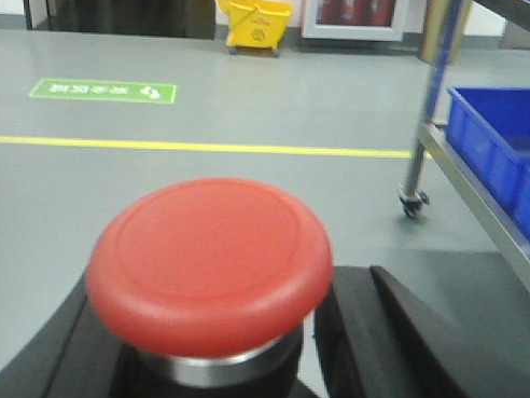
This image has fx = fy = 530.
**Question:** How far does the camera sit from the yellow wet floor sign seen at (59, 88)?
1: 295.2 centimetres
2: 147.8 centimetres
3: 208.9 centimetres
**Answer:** 1

